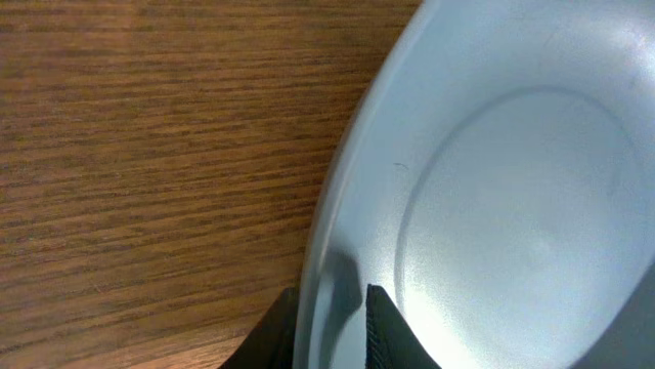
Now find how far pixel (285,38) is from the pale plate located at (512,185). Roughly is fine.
about 3in
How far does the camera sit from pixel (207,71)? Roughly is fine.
about 3in
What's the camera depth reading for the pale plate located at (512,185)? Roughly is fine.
about 4in
